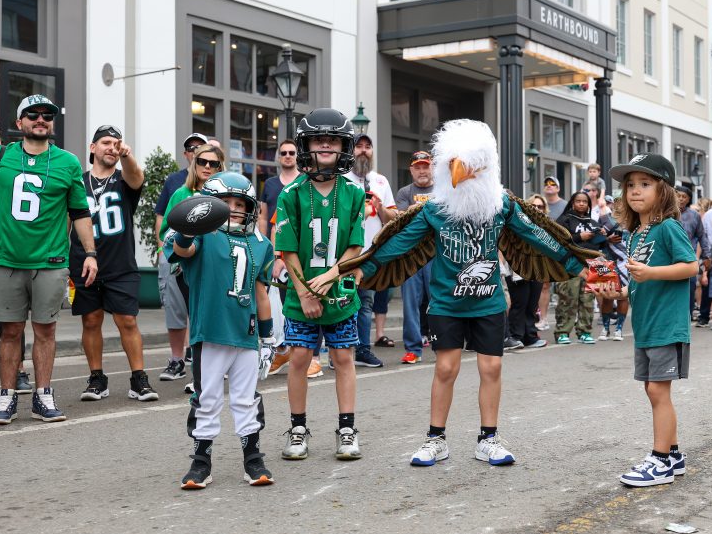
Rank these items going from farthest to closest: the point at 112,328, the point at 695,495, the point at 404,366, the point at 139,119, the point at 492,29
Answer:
the point at 492,29 → the point at 139,119 → the point at 112,328 → the point at 404,366 → the point at 695,495

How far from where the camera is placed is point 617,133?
1163 inches

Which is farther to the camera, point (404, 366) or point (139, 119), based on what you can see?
point (139, 119)

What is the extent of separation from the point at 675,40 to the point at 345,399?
1247 inches

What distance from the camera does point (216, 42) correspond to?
17.0 meters

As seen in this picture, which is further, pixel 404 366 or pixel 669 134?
pixel 669 134

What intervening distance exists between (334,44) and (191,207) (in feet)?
51.0

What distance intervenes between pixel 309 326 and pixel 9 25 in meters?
10.4

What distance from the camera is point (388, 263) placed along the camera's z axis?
531 centimetres

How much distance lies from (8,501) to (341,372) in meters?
1.82

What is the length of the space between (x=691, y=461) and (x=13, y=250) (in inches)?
171

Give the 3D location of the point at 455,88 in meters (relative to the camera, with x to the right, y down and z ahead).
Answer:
(2.44, -4.38, 23.59)

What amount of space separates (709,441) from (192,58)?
12842mm

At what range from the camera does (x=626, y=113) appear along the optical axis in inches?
1178

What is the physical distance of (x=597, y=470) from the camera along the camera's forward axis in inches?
191

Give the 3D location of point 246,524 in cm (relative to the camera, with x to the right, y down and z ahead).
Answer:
(-45, 106, 398)

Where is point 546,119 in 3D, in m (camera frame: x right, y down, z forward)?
(5.32, -4.12, 26.83)

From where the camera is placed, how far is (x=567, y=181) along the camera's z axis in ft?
92.6

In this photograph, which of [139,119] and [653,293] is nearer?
[653,293]

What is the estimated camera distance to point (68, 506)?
431cm

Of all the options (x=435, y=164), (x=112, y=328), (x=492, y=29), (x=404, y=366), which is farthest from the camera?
(x=492, y=29)

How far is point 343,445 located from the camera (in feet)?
17.0

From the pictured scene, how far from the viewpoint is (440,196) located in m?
5.07
